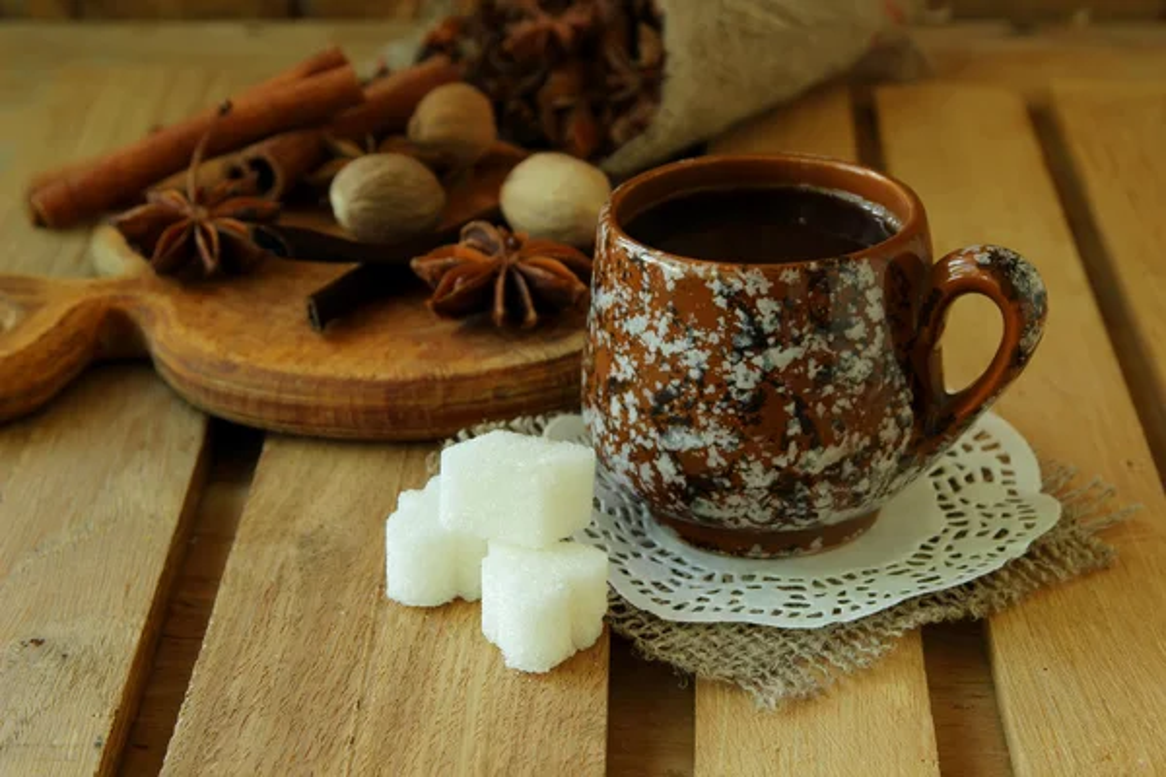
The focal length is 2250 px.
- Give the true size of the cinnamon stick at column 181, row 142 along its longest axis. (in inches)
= 3.4
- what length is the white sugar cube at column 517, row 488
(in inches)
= 1.1
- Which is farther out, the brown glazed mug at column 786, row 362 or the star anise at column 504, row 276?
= star anise
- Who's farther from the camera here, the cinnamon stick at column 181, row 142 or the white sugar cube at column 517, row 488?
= cinnamon stick
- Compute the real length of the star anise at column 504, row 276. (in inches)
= 1.5
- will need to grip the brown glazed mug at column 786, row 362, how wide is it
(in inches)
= 3.3
